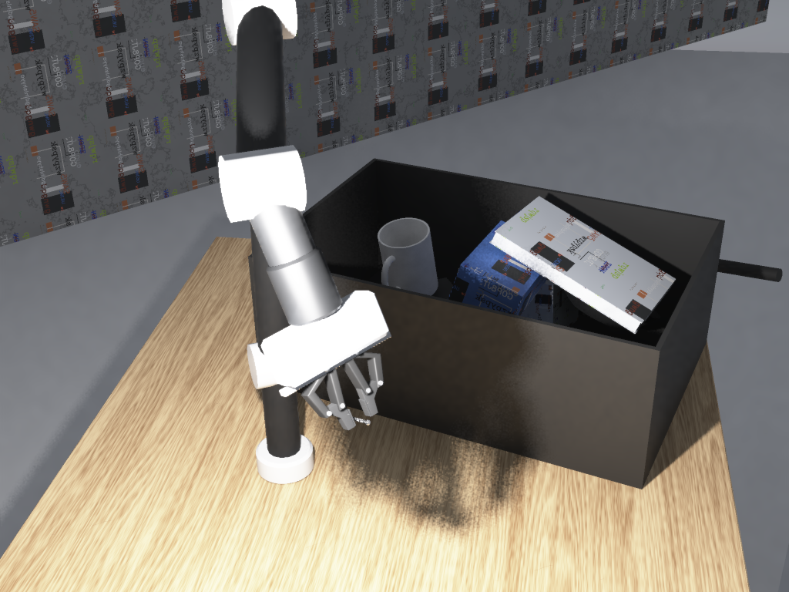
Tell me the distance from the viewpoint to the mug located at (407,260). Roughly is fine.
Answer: about 163 centimetres
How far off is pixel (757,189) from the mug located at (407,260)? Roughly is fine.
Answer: about 309 centimetres
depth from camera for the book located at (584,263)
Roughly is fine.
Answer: about 154 centimetres
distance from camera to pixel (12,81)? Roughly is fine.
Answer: about 378 centimetres
